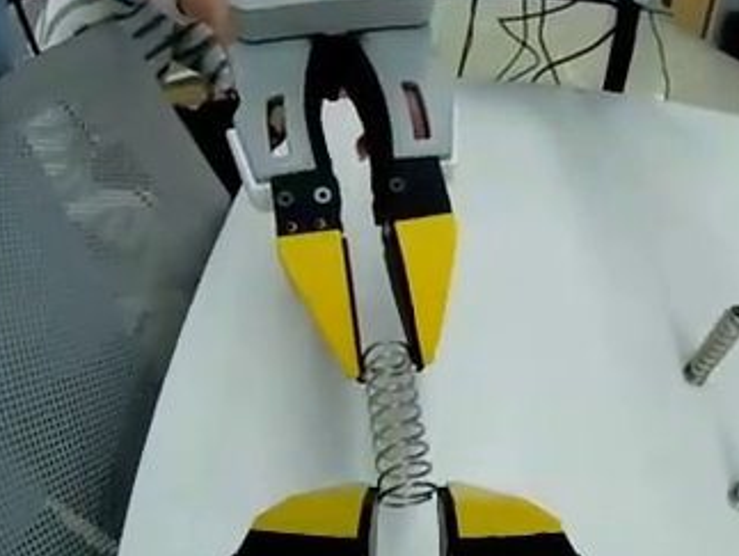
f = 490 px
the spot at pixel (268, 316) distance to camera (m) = 0.284
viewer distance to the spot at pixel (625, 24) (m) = 0.555
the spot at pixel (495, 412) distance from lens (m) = 0.233
